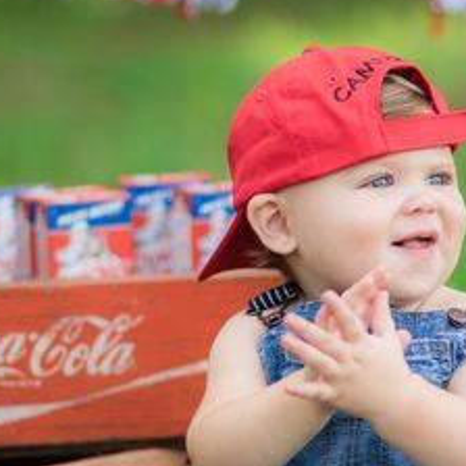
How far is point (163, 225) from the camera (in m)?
3.77
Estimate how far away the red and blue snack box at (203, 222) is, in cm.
367.8
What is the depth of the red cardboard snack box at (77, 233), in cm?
366.2
